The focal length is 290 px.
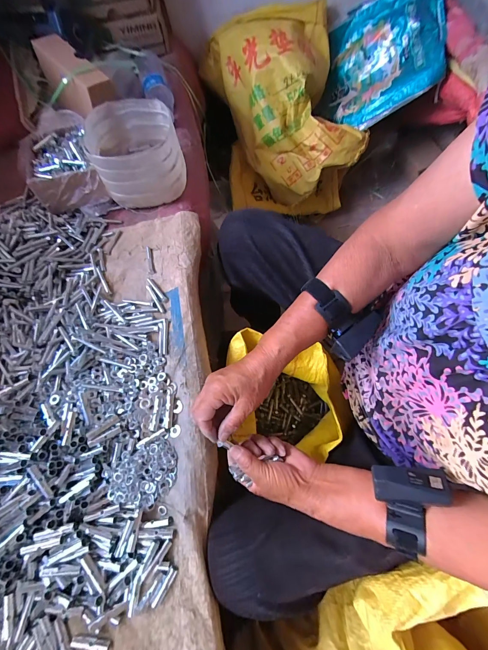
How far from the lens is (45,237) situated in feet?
1.703

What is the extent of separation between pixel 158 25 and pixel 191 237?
618 mm

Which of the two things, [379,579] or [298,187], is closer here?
[379,579]

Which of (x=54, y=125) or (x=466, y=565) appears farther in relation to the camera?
(x=54, y=125)

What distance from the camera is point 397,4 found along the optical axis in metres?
0.716

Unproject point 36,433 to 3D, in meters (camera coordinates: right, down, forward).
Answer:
(-0.270, 0.141, 0.381)

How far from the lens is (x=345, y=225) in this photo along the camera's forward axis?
103.6 cm

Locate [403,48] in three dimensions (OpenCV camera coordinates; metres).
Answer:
(0.414, -0.719, 0.729)

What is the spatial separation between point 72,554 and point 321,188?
3.376 feet

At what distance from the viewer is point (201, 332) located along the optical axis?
47.2 centimetres

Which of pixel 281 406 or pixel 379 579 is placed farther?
pixel 281 406

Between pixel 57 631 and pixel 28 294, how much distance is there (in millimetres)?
462

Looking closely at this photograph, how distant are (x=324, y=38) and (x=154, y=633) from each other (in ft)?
4.313

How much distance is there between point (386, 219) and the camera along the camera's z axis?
322 millimetres

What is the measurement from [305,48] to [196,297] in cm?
78.8

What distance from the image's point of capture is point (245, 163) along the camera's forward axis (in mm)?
951

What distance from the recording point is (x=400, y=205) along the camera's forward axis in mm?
305

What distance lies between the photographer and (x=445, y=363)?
0.913 feet

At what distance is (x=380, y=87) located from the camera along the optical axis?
2.468ft

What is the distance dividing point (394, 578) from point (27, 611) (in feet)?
1.425

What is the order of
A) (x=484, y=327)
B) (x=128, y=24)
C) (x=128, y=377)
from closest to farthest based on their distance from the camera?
(x=484, y=327), (x=128, y=377), (x=128, y=24)

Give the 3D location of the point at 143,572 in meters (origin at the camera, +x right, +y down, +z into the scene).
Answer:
(-0.116, 0.285, 0.340)

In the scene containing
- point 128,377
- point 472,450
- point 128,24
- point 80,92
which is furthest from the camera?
point 128,24
